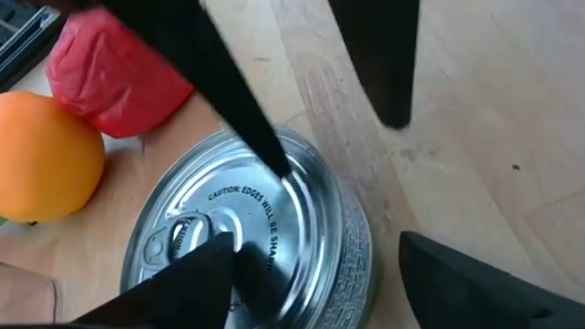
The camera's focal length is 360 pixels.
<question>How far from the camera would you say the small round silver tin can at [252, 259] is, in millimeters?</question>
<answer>104</answer>
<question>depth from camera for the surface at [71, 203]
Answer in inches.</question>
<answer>7.8</answer>
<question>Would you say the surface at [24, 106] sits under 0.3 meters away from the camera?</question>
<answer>Yes.</answer>
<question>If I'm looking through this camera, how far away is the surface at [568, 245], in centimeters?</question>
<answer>9.1</answer>
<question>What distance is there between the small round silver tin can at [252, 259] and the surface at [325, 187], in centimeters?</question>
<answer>3.0</answer>
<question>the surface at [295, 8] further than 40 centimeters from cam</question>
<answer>No.</answer>
